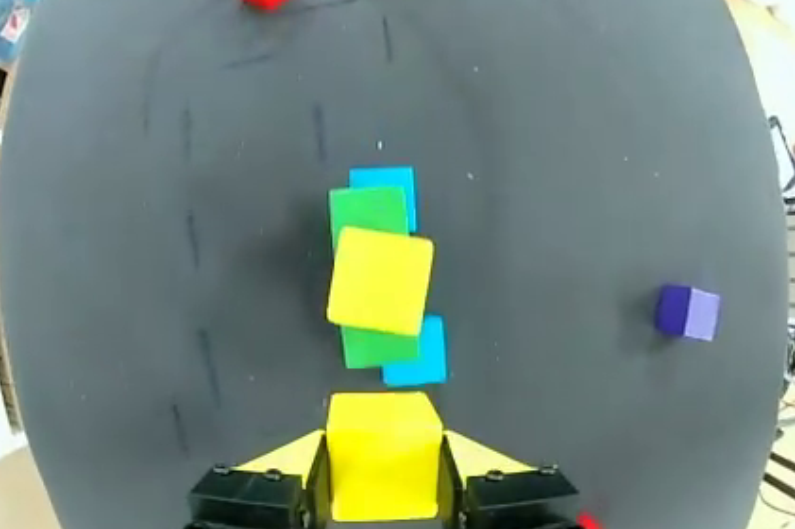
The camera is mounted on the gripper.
Operator: How wide is the yellow cube at column 384, row 269 from the gripper's point of view, in centimeters?
Robot: 3.0 centimetres
Operator: Distance of the blue cube at column 429, row 371 from the lens, in centimeters?
Robot: 18.6 centimetres
Operator: Compare the yellow cube at column 384, row 269 with the green cube at column 367, row 348: which one is closer to the camera?
Robot: the yellow cube
